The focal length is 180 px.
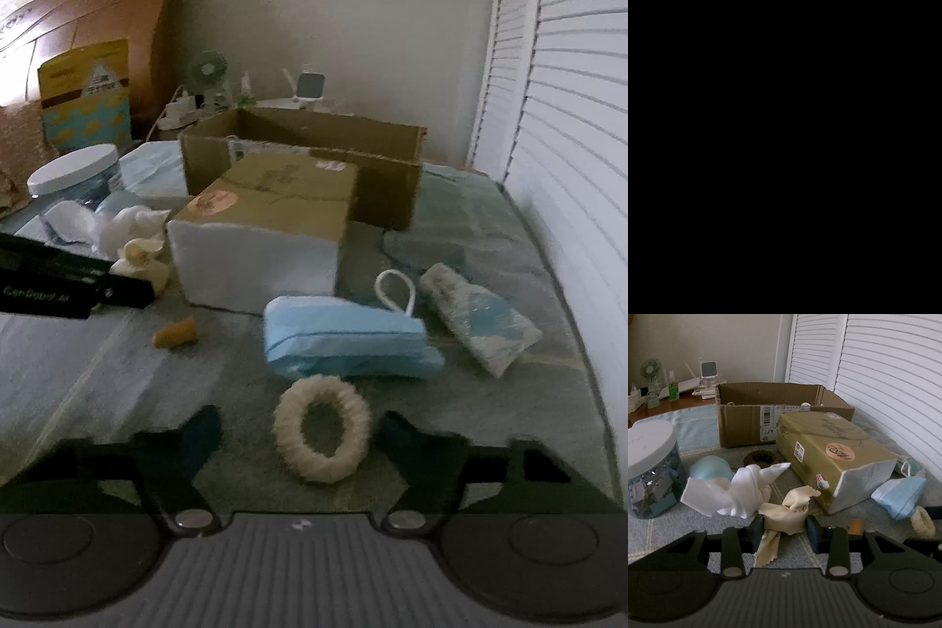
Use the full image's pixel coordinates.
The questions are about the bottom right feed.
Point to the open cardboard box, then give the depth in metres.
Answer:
(768, 413), 0.239 metres

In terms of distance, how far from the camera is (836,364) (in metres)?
0.487

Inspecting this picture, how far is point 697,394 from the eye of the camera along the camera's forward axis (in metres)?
0.611

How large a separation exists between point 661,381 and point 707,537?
3.140 feet

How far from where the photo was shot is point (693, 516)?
0.531 ft

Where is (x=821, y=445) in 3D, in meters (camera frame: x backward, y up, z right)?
(-0.171, 0.025, 0.035)

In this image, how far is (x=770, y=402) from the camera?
0.360 metres

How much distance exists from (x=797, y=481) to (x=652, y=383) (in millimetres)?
720

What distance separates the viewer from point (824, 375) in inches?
23.83

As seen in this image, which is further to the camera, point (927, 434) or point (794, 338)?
point (794, 338)

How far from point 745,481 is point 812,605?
12.5cm

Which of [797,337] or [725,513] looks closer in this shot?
[725,513]

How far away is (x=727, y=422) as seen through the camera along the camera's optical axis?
229mm

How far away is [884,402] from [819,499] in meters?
0.344

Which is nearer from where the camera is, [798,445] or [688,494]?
[688,494]

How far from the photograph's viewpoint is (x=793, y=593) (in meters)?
0.046

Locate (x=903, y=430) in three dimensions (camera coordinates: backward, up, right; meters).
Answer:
(-0.341, 0.095, 0.270)

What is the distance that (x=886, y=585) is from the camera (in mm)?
44
